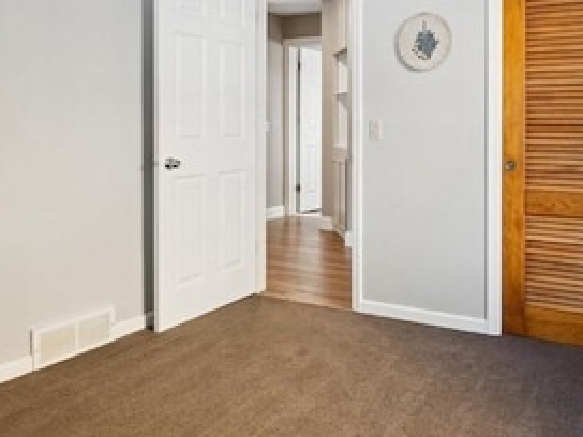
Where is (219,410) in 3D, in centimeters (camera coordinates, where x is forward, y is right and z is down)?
(248, -24, 74)

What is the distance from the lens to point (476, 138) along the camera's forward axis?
9.42ft

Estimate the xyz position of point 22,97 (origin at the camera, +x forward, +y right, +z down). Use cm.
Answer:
(283, -117, -58)

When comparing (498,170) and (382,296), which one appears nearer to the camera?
(498,170)

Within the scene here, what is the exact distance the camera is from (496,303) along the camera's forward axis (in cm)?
294

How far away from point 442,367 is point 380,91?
5.10 feet

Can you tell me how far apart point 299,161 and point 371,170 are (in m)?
3.66

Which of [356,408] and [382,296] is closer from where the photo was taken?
[356,408]

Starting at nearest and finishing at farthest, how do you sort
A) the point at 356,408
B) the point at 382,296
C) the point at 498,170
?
the point at 356,408
the point at 498,170
the point at 382,296

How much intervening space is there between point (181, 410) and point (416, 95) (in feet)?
6.23

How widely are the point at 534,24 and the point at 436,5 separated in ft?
1.89

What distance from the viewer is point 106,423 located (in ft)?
8.12

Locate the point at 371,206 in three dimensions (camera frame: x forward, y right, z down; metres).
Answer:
(3.35, 0.51, -0.08)

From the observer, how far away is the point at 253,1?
3677 mm

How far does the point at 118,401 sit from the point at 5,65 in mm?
1533

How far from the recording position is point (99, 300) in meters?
3.28

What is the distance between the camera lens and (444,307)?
10.3ft

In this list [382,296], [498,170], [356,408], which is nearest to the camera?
[356,408]

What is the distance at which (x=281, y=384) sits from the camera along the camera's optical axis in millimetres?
2639

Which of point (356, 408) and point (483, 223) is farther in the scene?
point (483, 223)

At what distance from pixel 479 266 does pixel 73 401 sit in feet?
6.37

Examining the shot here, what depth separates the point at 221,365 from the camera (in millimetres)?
2896

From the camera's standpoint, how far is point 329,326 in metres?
3.29
